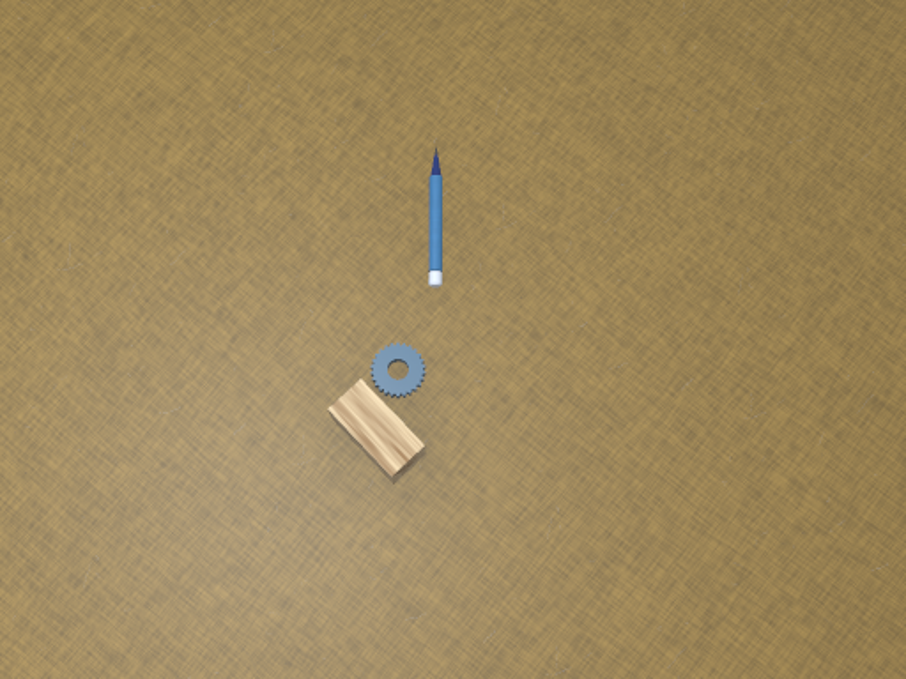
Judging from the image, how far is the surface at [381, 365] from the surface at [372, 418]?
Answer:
5 cm.
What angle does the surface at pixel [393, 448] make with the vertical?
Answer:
90°.
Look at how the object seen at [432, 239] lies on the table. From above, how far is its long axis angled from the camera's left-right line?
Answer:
90°.
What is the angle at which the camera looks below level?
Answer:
76°.
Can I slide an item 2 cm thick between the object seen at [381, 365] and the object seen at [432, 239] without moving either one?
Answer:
Yes.
